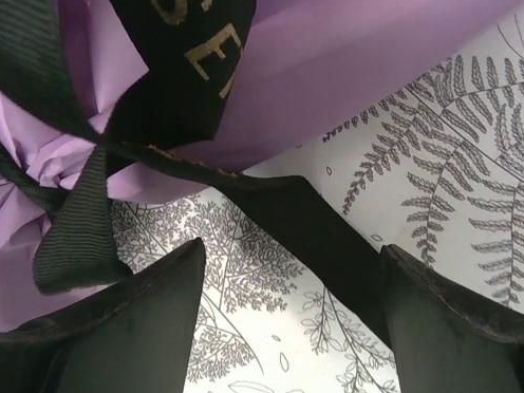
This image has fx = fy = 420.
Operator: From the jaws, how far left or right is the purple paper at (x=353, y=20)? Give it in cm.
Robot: 1.7 to the right
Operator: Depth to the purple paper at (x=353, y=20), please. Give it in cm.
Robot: 11.2
